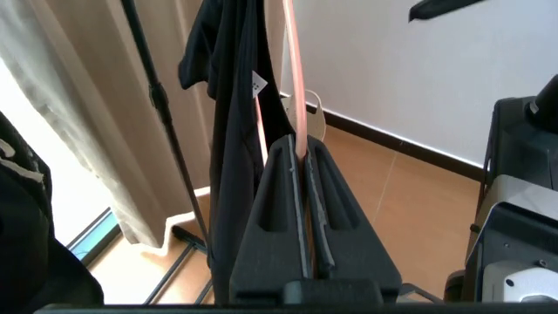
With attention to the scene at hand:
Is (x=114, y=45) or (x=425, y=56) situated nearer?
(x=114, y=45)

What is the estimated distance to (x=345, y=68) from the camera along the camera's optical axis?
57.15 inches

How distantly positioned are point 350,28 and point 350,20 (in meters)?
0.035

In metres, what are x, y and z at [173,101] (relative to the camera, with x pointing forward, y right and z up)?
(0.967, -0.348, 0.186)

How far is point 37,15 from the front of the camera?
0.522m

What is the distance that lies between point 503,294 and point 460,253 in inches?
44.28

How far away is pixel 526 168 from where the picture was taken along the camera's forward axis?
40.3 centimetres

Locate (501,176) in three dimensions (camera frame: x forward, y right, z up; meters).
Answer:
(0.391, 0.311, -0.028)

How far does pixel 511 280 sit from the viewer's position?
0.307m

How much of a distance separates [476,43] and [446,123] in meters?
0.396

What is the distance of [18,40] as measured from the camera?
0.534 m

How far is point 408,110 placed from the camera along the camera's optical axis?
4.755ft

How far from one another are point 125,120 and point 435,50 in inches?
48.95

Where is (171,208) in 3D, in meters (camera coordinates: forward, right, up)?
(1.232, -0.455, -0.227)

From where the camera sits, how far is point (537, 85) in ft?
3.713

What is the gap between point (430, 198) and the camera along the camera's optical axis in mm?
1428

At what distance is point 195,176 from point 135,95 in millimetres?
569

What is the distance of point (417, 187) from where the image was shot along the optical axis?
1473 mm

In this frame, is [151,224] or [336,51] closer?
[151,224]

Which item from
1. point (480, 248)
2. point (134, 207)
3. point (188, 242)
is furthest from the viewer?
point (188, 242)

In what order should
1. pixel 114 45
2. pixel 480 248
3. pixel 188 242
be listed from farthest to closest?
pixel 188 242 → pixel 114 45 → pixel 480 248

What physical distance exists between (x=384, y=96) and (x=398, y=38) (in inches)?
11.61

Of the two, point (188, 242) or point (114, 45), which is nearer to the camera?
point (114, 45)
